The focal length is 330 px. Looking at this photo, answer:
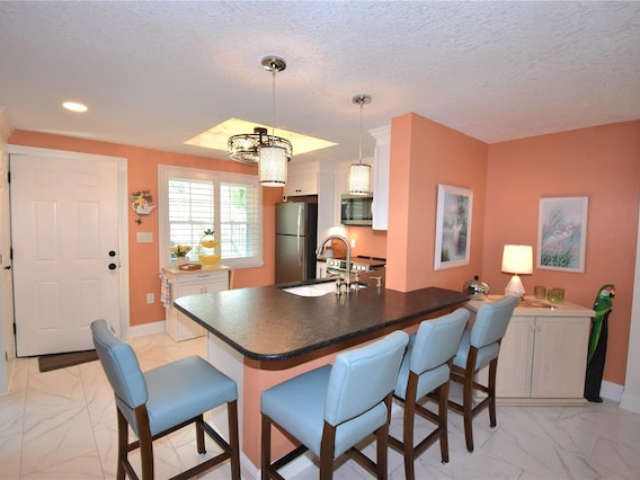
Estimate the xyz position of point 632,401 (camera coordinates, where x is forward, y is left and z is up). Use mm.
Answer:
(2550, -2464, -1273)

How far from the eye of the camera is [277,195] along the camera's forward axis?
16.9 feet

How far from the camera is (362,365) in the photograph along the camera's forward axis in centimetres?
120

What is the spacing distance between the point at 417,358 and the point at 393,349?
1.21ft

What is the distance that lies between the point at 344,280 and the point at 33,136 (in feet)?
11.2

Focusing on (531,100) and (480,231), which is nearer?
(531,100)

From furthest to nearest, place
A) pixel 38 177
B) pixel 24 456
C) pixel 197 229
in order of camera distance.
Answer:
1. pixel 197 229
2. pixel 38 177
3. pixel 24 456

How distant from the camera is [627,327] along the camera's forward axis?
266cm

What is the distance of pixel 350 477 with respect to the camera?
1.88 metres

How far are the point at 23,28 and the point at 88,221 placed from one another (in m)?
2.47

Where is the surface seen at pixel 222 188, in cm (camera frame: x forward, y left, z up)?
(456, 136, 72)

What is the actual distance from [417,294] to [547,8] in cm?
175

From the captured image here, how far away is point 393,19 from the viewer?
53.0 inches

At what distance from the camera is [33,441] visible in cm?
212

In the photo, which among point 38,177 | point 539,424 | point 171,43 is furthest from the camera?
point 38,177

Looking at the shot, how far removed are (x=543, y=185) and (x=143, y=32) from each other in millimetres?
3313

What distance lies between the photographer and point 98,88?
2117 mm

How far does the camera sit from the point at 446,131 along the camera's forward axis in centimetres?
277

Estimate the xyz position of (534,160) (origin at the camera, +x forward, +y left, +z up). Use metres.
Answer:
(3.07, -2.03, 0.75)

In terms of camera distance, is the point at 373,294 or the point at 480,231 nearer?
the point at 373,294

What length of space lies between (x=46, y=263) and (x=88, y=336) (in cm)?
88

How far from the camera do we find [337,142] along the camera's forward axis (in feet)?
11.2
